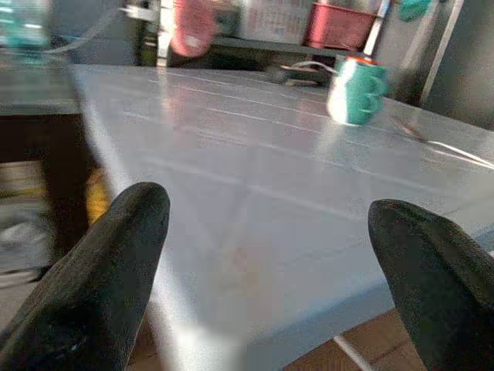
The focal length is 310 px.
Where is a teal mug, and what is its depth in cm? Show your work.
Pixel: (359, 86)
Opposite edges: (349, 123), (366, 60)
Size in the image = √((366 - 349)² + (123 - 60)²) = 65 px
Physical size ≈ 9.5 cm
Distance from the camera = focal length × physical size / size in the image = 310 × 9.5 / 65 = 45.3 cm
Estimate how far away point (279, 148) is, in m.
0.36
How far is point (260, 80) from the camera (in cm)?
76.8
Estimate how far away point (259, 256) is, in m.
0.19
